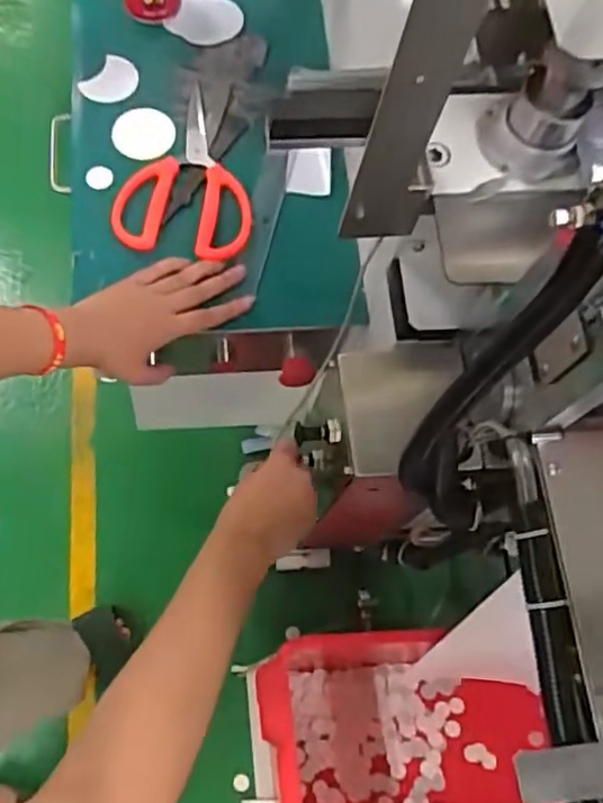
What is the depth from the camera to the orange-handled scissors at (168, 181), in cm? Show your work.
Opposite edges: (197, 87), (197, 259)
True size across the line of sight ≈ 17.2 cm
Apparent size = 259 − 87 = 172 px
Focal length ≈ 680 px
Distance = focal length × true size ÷ apparent size = 680 × 17.2 ÷ 172 = 68.0 cm
